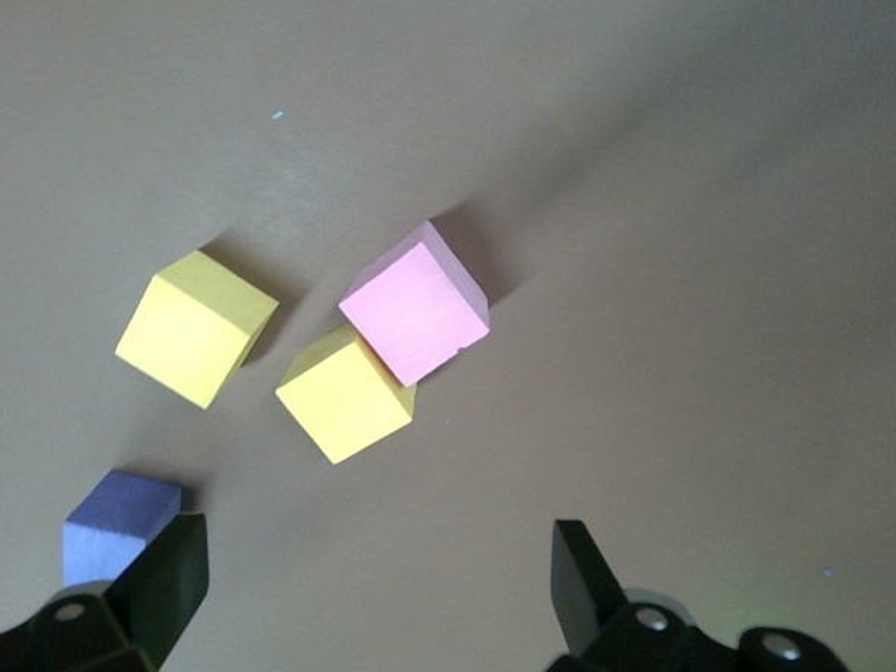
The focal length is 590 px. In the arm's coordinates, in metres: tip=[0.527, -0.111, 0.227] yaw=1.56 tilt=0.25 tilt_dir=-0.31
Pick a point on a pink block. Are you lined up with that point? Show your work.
Pink block: at (414, 302)
Going straight down, the gripper lands at: (422, 338)
Gap right in the picture: about -0.004 m
Gap up in the picture: about 0.021 m
Picture right, in the arm's axes = (cos(yaw), sin(yaw)) = (cos(1.56), sin(1.56)) = (0.011, 1.000)
Picture up, in the arm's axes = (-sin(yaw), cos(yaw)) = (-1.000, 0.011)
Move = gap right * picture right + gap up * picture up = -0.004 * (0.011, 1.000) + 0.021 * (-1.000, 0.011) = (-0.021, -0.004) m
Goal = tip + move = (0.527, -0.111) + (-0.021, -0.004) = (0.506, -0.115) m
Distance to move = sqrt((-0.021)^2 + (-0.004)^2) = 0.021 m
Lined up (within 0.02 m)? 0.021 >= 0.02, so no
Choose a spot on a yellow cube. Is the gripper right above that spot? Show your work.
Yellow cube: at (198, 320)
Going straight down, the gripper lands at: (422, 338)
Gap right in the picture: about -0.128 m
Gap up in the picture: about 0.010 m
Picture right, in the arm's axes = (cos(yaw), sin(yaw)) = (cos(1.56), sin(1.56)) = (0.011, 1.000)
Picture up, in the arm's axes = (-sin(yaw), cos(yaw)) = (-1.000, 0.011)
Move = gap right * picture right + gap up * picture up = -0.128 * (0.011, 1.000) + 0.010 * (-1.000, 0.011) = (-0.011, -0.128) m
Goal = tip + move = (0.527, -0.111) + (-0.011, -0.128) = (0.516, -0.239) m
Distance to move = sqrt((-0.011)^2 + (-0.128)^2) = 0.128 m
Lined up (within 0.02 m)? 0.128 >= 0.02, so no
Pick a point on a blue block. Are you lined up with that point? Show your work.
Blue block: at (129, 509)
Going straight down, the gripper lands at: (422, 338)
Gap right in the picture: about -0.214 m
Gap up in the picture: about -0.143 m
Picture right, in the arm's axes = (cos(yaw), sin(yaw)) = (cos(1.56), sin(1.56)) = (0.011, 1.000)
Picture up, in the arm's axes = (-sin(yaw), cos(yaw)) = (-1.000, 0.011)
Move = gap right * picture right + gap up * picture up = -0.214 * (0.011, 1.000) + (-0.143) * (-1.000, 0.011) = (0.141, -0.216) m
Goal = tip + move = (0.527, -0.111) + (0.141, -0.216) = (0.668, -0.327) m
Distance to move = sqrt(0.141^2 + (-0.216)^2) = 0.258 m
Lined up (within 0.02 m)? 0.258 >= 0.02, so no
